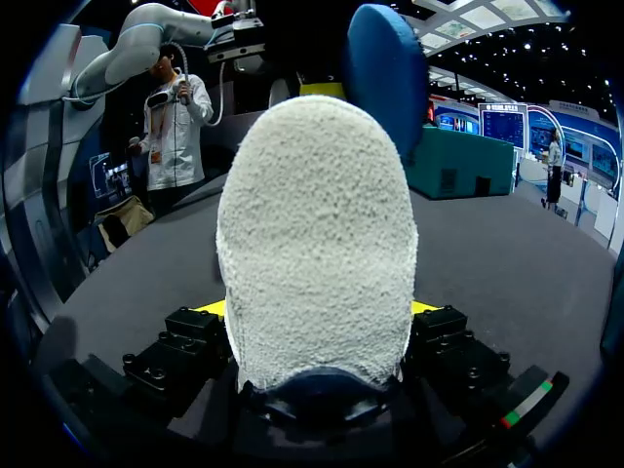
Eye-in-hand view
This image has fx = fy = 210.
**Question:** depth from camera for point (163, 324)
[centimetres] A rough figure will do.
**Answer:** Depth: 13 centimetres.

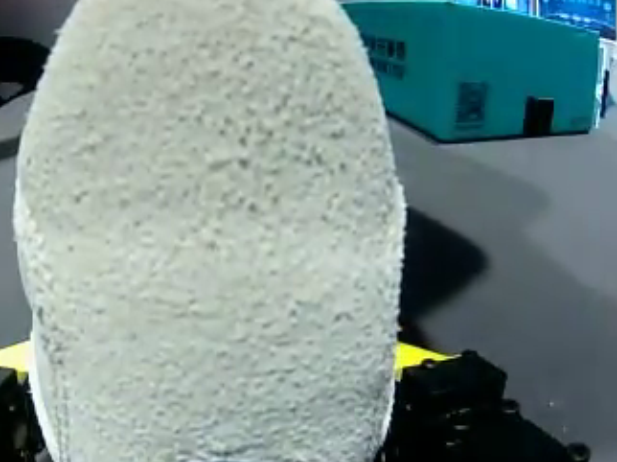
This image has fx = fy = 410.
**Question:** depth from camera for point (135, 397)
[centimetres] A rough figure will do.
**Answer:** Depth: 5 centimetres.

